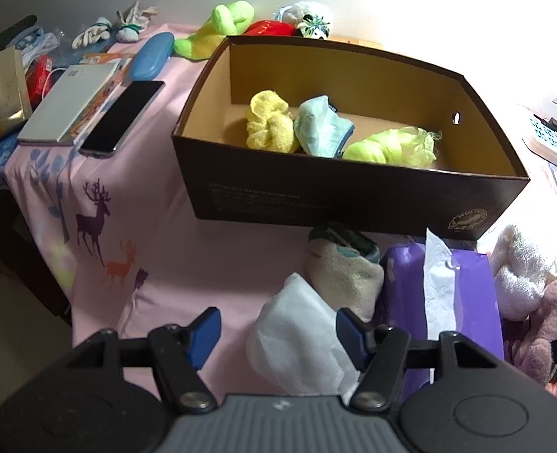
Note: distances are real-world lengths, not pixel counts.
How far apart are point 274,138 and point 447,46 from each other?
0.524m

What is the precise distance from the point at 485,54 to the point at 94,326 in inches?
34.62

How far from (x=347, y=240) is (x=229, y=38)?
0.934 feet

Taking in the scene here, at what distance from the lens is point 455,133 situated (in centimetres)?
35.1

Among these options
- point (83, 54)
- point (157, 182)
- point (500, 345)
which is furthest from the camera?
point (83, 54)

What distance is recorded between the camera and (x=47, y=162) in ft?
1.231

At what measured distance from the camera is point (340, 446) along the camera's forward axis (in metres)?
0.043

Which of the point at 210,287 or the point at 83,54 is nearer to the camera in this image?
the point at 210,287

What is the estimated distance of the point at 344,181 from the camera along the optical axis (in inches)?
8.58

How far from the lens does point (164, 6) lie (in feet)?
1.825

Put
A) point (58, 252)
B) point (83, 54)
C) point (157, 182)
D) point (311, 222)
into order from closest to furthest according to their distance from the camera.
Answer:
point (311, 222)
point (157, 182)
point (58, 252)
point (83, 54)

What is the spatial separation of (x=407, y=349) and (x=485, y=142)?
0.317 metres

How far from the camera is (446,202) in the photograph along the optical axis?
232mm

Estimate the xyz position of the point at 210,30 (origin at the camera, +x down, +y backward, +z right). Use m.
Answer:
(-0.369, -0.461, -0.128)

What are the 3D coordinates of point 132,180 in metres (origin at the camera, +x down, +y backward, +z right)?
(-0.060, -0.346, -0.187)

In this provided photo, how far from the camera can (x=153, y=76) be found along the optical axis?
45.4cm

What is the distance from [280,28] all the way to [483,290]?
1.797 feet

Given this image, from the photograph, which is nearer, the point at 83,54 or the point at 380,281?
the point at 380,281

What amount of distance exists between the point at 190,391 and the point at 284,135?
0.293 metres

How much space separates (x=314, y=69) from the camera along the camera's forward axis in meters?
0.351

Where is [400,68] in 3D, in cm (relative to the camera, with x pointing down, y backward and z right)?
(-21.2, -33.1, 16.0)

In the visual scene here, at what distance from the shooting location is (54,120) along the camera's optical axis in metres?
0.412

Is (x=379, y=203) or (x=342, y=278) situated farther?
(x=379, y=203)
